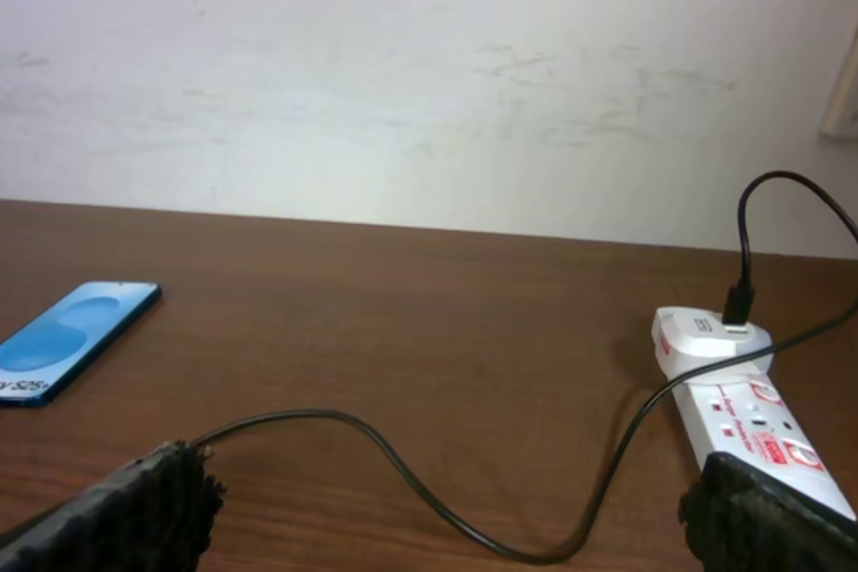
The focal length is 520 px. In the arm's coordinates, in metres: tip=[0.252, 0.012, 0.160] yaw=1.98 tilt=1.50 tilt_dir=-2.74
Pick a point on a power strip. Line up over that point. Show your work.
Power strip: at (736, 415)
Spot straight below the gripper: below the picture
Offset right in the picture ≈ 0.181 m
Offset up in the picture ≈ 0.178 m
Picture right, in the arm's axes = (cos(yaw), sin(yaw)) = (cos(1.98), sin(1.98)) = (-0.398, 0.917)
Picture up, in the arm's axes = (-sin(yaw), cos(yaw)) = (-0.917, -0.398)
Move = offset right × picture right + offset up × picture up = 0.181 × (-0.398, 0.917) + 0.178 × (-0.917, -0.398) = (-0.235, 0.095) m
Target = tip + move = (0.252, 0.012) + (-0.235, 0.095) = (0.017, 0.107) m
Distance to move = √((-0.235)² + 0.095²) = 0.253 m
Lined up before the move (within 0.02 m)? 0.253 ≥ 0.02, so no
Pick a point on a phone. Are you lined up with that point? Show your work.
Phone: at (34, 364)
Spot straight below the gripper: below the picture
Offset right in the picture ≈ -0.300 m
Offset up in the picture ≈ 0.227 m
Picture right, in the arm's axes = (cos(yaw), sin(yaw)) = (cos(1.98), sin(1.98)) = (-0.398, 0.917)
Picture up, in the arm's axes = (-sin(yaw), cos(yaw)) = (-0.917, -0.398)
Move = offset right × picture right + offset up × picture up = -0.300 × (-0.398, 0.917) + 0.227 × (-0.917, -0.398) = (-0.089, -0.365) m
Target = tip + move = (0.252, 0.012) + (-0.089, -0.365) = (0.163, -0.353) m
Distance to move = √((-0.089)² + (-0.365)²) = 0.376 m
Lined up (within 0.02 m)? 0.376 ≥ 0.02, so no
